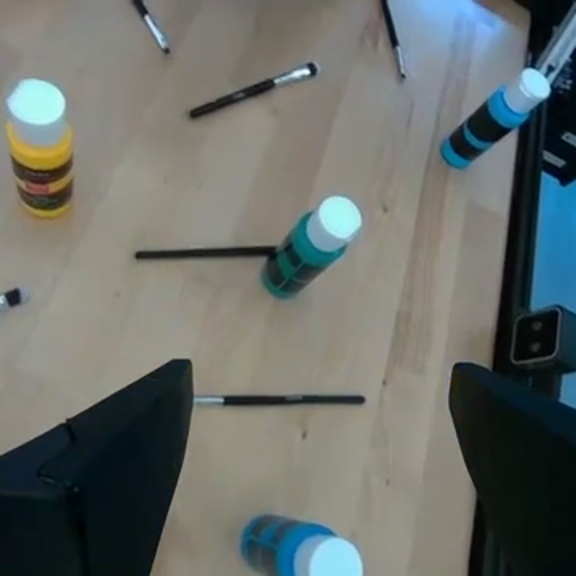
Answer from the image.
Prompt: From the camera's view, to sweep the yellow bottle @ x=39, y=148 away from the gripper, do you sweep to the left?
A: yes B: no
Response: A

Prompt: Suppose the image is a map with north at the bottom. Is the teal bottle @ x=311, y=252 north of the yellow bottle @ x=39, y=148?
A: yes B: no
Response: A

Prompt: If the two objects switched spots, which would shift right in the camera's view, the yellow bottle @ x=39, y=148 or the blue bottle @ x=300, y=549?
A: the yellow bottle B: the blue bottle
Response: A

Prompt: If you slide a card upward over the picture from the bottom, which of the yellow bottle @ x=39, y=148 or the teal bottle @ x=311, y=252 disappears later?
A: the yellow bottle B: the teal bottle
Response: A

